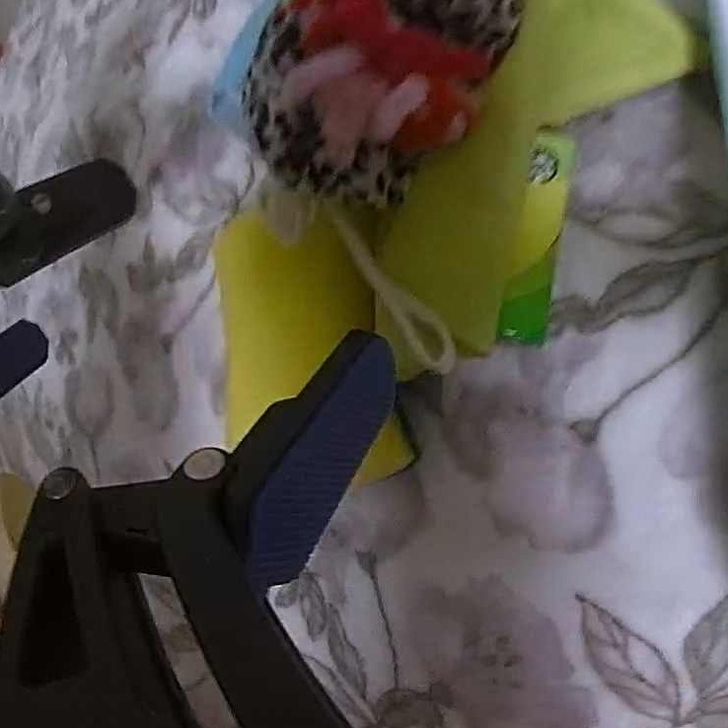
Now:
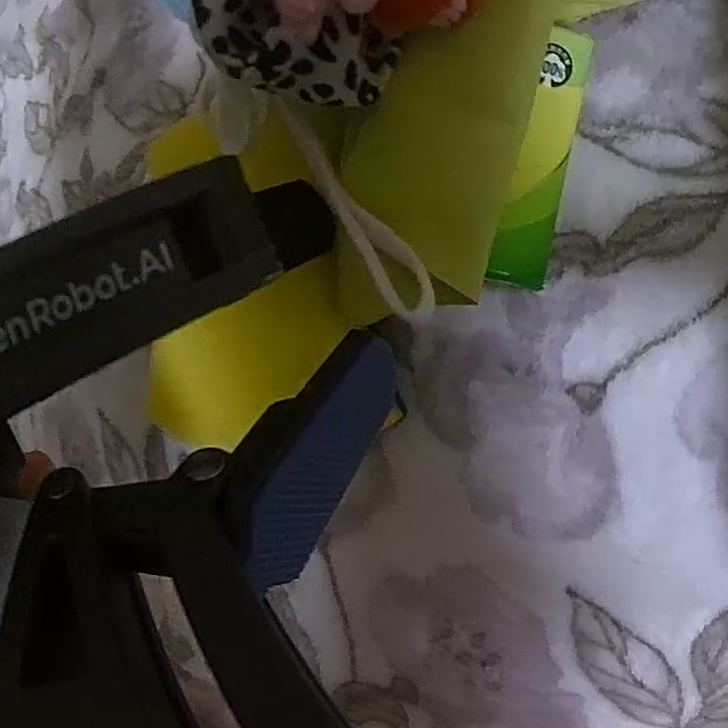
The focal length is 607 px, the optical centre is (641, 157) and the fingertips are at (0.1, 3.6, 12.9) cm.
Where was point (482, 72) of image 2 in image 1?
[482, 173]
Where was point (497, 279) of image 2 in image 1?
[507, 338]
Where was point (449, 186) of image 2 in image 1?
[463, 266]
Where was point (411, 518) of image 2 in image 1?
[446, 539]
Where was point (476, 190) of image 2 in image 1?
[484, 266]
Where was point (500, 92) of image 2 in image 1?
[497, 187]
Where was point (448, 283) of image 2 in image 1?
[467, 342]
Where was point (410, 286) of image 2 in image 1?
[436, 344]
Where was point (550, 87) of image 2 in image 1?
[541, 181]
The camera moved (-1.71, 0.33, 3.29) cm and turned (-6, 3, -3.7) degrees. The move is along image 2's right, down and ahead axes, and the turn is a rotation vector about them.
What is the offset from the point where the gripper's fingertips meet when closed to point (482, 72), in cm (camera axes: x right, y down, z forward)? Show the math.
Same point in image 1: (482, 173)
Lens distortion: small
Without the rotation = (482, 173) rotated by (6, -3, 3.7) degrees = (448, 98)
Shift in x = 448 - 482 = -34 px
Pixels from centre = 448 - 641 = -193 px
Depth = (focal length · move right - pixels from centre · move ahead) / shift = (607 · (-1.71) - (-193) · 3.29) / (-34) = (-1037.97 - (-634.97)) / (-34) = -403 / (-34) = 11.9 cm
Right of the camera = (x - centre x) · depth / focal length = (482 - 641) · 11.9 / 607 = -3.1 cm
Down from the camera = (y - centre y) · depth / focal length = (72 - 157) · 11.9 / 607 = -1.7 cm
Offset = (right, down, depth) - fingertips = (-3.1, -1.7, 11.9) - (0.1, 3.6, 12.9) = (-3.2, -5.3, -1.0) cm
Between the fingers? no
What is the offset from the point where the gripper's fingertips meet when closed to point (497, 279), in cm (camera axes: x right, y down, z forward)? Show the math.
Same point in image 1: (507, 338)
Lens distortion: too large to triangulate
Estimated depth ≈ 13.0 cm
Right of the camera = (x - centre x) · depth / focal length = (497 - 641) · 13.0 / 607 = -3.1 cm
Down from the camera = (y - centre y) · depth / focal length = (279 - 157) · 13.0 / 607 = 2.6 cm
Offset = (right, down, depth) - fingertips = (-3.1, 2.6, 13.0) - (0.1, 3.6, 12.9) = (-3.2, -1.0, 0.1) cm
Between the fingers? maybe
